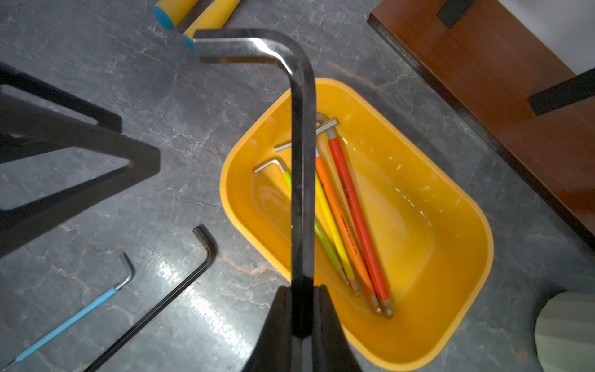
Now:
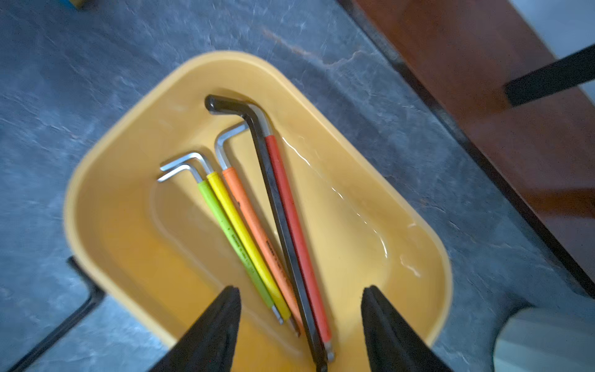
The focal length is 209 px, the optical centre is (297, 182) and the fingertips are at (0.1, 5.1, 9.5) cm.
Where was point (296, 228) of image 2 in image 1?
[358, 207]
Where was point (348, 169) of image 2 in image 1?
[401, 161]
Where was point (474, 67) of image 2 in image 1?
[500, 84]
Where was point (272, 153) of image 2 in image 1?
[335, 150]
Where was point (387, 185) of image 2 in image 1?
[437, 169]
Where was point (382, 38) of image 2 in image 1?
[420, 64]
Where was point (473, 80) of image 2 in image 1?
[500, 94]
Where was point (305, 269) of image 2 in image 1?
[366, 242]
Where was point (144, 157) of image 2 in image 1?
[251, 155]
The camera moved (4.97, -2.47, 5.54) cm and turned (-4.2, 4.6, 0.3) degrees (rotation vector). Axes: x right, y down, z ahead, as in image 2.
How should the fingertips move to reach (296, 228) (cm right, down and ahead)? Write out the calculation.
Match in image 1: (358, 207)
Lens distortion: small
Without the rotation = (358, 207) rotated by (4.2, -4.6, -0.3) degrees = (340, 191)
Disparity in x = 340 - 296 = 44 px
Pixels from centre = 340 - 297 = 43 px
Depth = (focal length · move right - pixels from centre · move ahead) / disparity = (209 · 4.97 - 43 · 5.54) / 44 = (1038.73 - 238.22) / 44 = 800.51 / 44 = 18.2 cm
Right of the camera ≈ -0.1 cm
Down from the camera ≈ 3.8 cm
From the fingertips = (right, down, depth) - fingertips = (-0.1, 3.8, 18.2) - (0.1, 5.1, 9.5) = (-0.2, -1.3, 8.7) cm
Between the fingers? no
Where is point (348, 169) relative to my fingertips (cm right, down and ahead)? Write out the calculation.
Match in image 1: (401, 161)
Lens distortion: small
Without the rotation = (401, 161) rotated by (4.2, -4.6, -0.3) degrees = (382, 146)
Disparity in x = 382 - 348 = 34 px
Pixels from centre = 382 - 297 = 85 px
Depth = (focal length · move right - pixels from centre · move ahead) / disparity = (209 · 4.97 - 85 · 5.54) / 34 = (1038.73 - 470.9) / 34 = 567.83 / 34 = 16.7 cm
Right of the camera = (x - centre x) · depth / focal length = (348 - 297) · 16.7 / 209 = 4.1 cm
Down from the camera = (y - centre y) · depth / focal length = (169 - 182) · 16.7 / 209 = -1.0 cm
From the fingertips = (right, down, depth) - fingertips = (4.1, -1.0, 16.7) - (0.1, 5.1, 9.5) = (4.0, -6.1, 7.2) cm
Between the fingers? no
